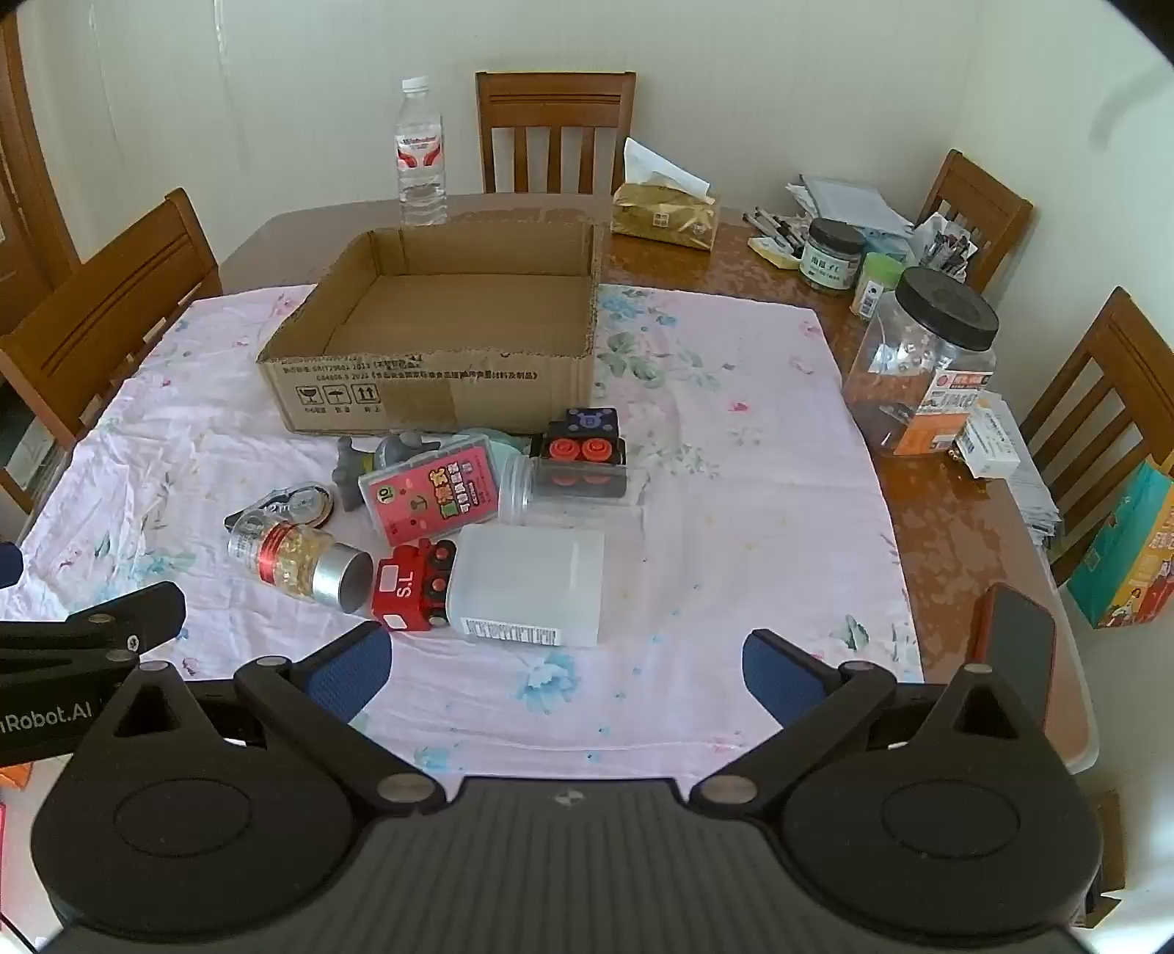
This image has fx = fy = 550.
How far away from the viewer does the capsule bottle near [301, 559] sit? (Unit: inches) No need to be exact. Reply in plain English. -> The distance between the lens and the capsule bottle near [301, 559] is 12in.
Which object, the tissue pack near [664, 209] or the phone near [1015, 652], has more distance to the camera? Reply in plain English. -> Of the two, the tissue pack near [664, 209] and the phone near [1015, 652], the farther is the tissue pack.
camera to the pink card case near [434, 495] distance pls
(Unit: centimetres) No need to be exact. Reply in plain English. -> Relative to the camera, the pink card case near [434, 495] sits at a depth of 34cm.
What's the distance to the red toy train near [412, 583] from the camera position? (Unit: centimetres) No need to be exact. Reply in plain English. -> Measured from the camera, the red toy train near [412, 583] is 30cm away.
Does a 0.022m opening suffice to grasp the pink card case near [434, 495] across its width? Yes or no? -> no
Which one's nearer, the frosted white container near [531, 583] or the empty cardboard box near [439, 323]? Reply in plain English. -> For the frosted white container near [531, 583] versus the empty cardboard box near [439, 323], closer to the camera is the frosted white container.
